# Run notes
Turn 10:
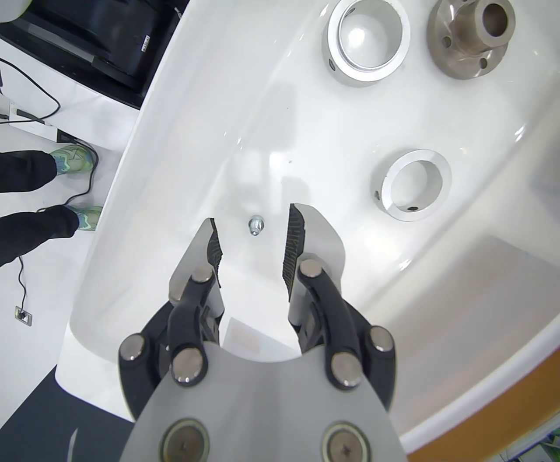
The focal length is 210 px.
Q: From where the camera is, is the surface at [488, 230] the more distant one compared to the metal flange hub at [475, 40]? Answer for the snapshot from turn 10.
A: yes
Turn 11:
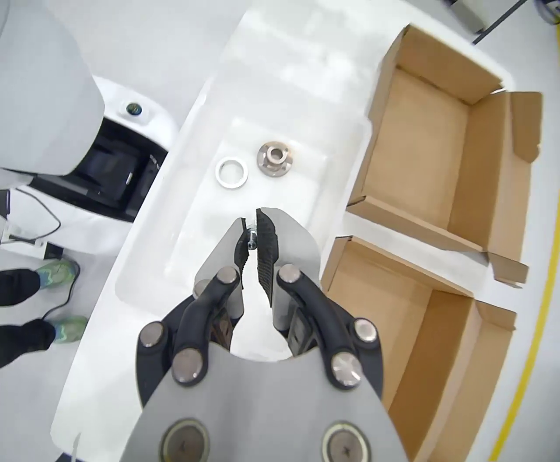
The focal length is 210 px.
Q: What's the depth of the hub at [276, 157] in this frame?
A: 31.7 cm
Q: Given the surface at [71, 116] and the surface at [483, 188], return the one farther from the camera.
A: the surface at [483, 188]
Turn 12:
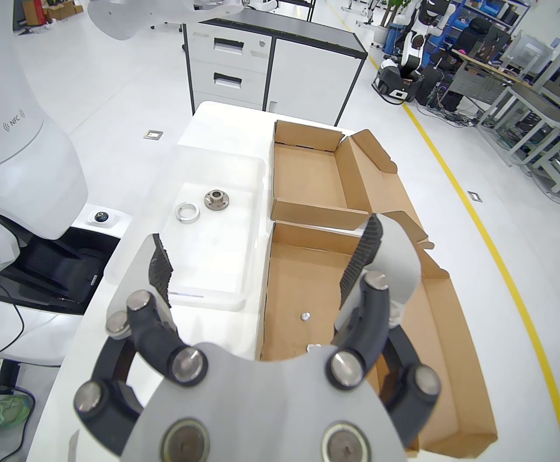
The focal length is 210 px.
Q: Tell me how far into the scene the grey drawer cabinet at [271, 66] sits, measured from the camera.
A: 87.0 cm
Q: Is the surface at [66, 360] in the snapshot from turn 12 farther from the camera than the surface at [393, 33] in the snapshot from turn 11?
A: no
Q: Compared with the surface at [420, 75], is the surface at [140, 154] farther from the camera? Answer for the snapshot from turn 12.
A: no
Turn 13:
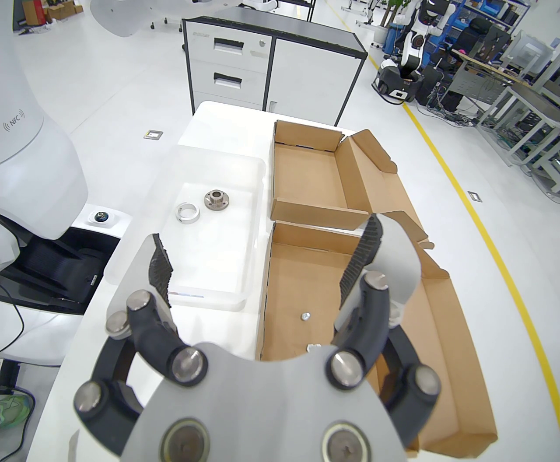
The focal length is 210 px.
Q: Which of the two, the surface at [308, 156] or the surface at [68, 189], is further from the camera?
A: the surface at [308, 156]
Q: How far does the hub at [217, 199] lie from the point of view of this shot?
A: 46.2 cm
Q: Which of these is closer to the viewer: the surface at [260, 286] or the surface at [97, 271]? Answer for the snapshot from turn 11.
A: the surface at [260, 286]
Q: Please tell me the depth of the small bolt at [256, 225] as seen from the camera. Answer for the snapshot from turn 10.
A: 16.3 cm
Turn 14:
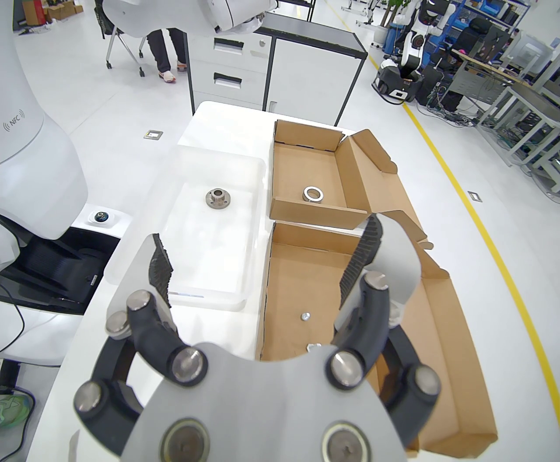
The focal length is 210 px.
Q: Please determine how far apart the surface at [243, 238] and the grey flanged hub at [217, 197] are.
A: 10.9 cm
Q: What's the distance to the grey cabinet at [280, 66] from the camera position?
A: 86.5 cm
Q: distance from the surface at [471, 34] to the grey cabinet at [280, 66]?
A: 443.6 cm
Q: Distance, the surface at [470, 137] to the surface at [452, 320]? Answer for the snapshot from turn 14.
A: 372.2 cm
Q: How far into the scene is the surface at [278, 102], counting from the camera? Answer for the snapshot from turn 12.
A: 98.5 cm
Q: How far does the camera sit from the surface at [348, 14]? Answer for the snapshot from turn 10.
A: 11.6 cm
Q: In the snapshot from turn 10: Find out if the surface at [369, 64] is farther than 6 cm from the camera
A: yes
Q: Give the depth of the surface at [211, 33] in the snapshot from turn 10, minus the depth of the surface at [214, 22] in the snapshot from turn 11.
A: -100.9 cm
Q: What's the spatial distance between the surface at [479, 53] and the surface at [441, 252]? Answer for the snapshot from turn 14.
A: 334.4 cm
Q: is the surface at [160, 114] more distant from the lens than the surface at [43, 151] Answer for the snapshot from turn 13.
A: yes
